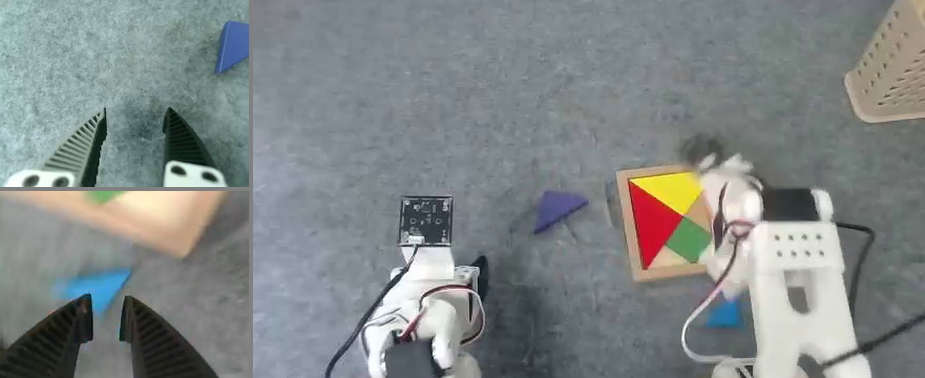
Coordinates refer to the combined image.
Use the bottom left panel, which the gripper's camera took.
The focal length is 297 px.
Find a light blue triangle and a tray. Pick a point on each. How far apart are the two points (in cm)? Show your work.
Light blue triangle: pixel (97, 285), depth ≈ 17.6 cm
Tray: pixel (164, 214), depth ≈ 16.0 cm
Gap across the image ≈ 5.4 cm
Depth gap = 17.6 - 16.0 = 1.6 cm
Straight-line distance = √(gap across the image² + depth gap²) = √(5.4² + 1.6²) = 5.6 cm
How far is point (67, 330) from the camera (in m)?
0.104
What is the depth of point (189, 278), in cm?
18.2
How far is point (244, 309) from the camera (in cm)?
19.1
